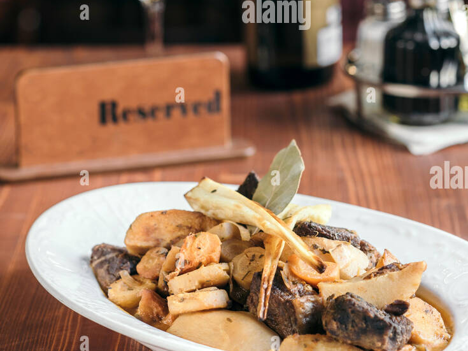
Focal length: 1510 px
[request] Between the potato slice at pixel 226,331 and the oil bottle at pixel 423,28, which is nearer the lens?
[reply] the potato slice
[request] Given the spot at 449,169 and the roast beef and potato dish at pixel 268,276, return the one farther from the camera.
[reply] the spot at 449,169
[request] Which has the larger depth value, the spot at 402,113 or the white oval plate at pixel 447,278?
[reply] the spot at 402,113
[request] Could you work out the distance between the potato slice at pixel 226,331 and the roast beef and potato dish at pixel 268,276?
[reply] 3.4 cm
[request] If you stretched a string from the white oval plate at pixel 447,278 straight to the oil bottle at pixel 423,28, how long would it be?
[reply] 27.6 cm
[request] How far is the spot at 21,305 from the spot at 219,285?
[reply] 13.6 cm
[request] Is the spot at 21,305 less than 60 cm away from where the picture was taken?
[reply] no
